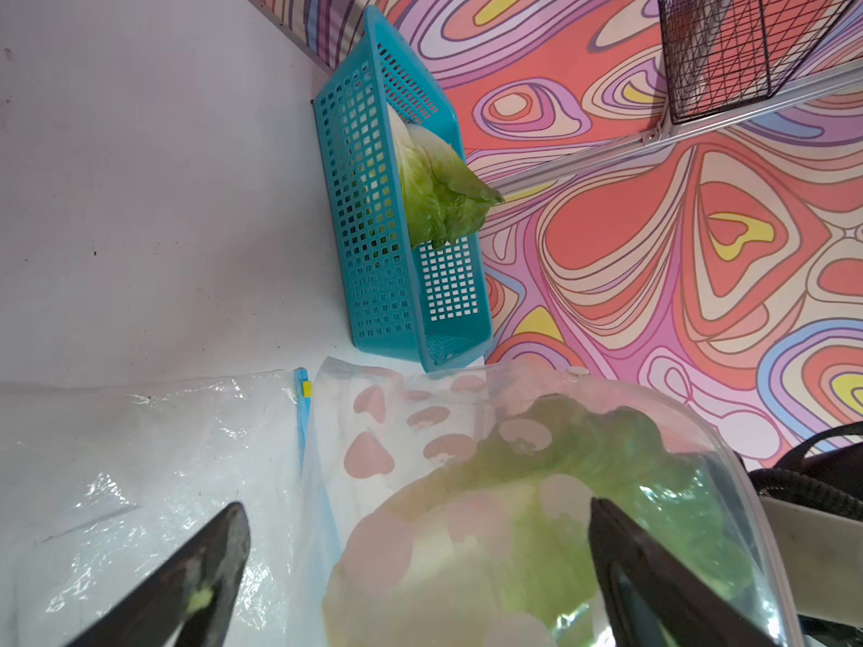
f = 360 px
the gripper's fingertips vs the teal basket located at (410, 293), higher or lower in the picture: lower
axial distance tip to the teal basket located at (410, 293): 0.255 m
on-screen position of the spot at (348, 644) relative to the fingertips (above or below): below
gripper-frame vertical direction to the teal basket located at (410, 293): down
